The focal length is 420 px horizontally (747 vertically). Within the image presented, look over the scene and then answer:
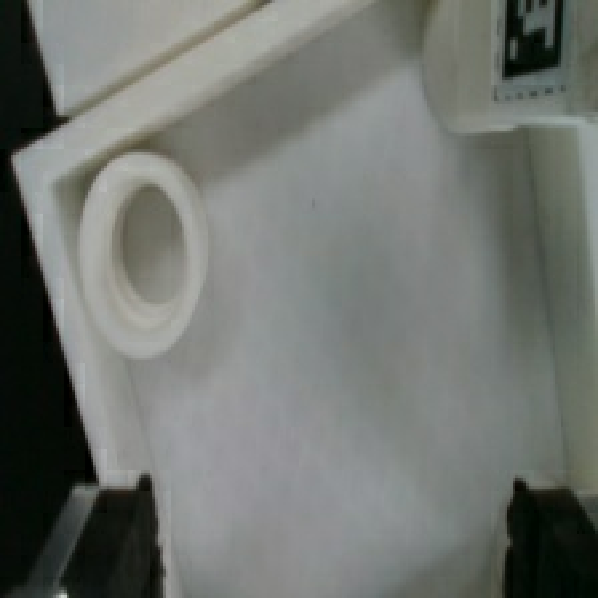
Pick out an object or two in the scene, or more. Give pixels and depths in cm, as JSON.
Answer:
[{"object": "tagged leg", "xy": [524, 54], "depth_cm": 9.7}]

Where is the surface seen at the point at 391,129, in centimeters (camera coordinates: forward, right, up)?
(15.0, 3.1, 3.3)

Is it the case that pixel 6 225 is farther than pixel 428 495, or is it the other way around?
pixel 428 495

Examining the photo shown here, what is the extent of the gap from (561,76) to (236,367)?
109 millimetres

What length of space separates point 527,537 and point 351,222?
88 mm

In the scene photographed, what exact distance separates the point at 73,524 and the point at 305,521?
10.2 cm

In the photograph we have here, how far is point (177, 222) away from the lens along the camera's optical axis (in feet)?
0.470

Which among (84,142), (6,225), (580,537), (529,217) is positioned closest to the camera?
(580,537)

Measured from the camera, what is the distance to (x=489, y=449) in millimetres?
169

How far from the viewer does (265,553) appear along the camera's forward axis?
16.1 cm

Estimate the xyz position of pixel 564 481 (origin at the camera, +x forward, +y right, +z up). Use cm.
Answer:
(17.4, 10.8, -4.4)

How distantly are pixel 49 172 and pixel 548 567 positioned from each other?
0.128 metres

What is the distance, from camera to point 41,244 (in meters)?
0.117

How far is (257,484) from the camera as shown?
0.518 ft

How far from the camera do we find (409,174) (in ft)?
0.502

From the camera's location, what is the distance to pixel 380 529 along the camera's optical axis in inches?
6.54

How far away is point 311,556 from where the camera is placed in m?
0.164

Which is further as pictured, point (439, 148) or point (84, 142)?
point (439, 148)
